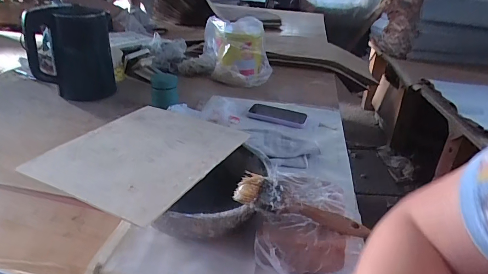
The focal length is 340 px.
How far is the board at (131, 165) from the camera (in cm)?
53.3
